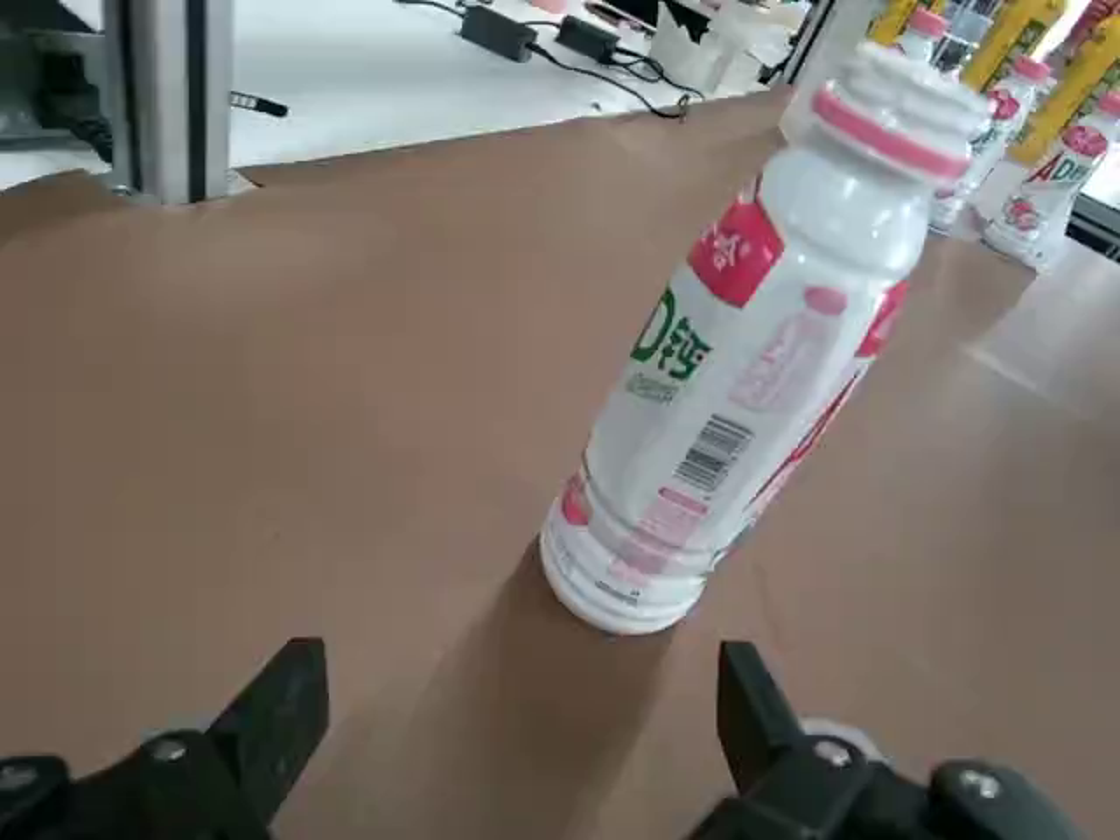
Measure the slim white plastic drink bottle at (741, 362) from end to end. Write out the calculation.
True span ≈ 19.3 cm
Opposite edges: (569, 609), (943, 76)
Apparent span = sqrt((943 - 569)^2 + (609 - 76)^2) = 651 px
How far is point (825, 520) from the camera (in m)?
0.348
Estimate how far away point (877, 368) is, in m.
0.504
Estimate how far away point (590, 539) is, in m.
0.235
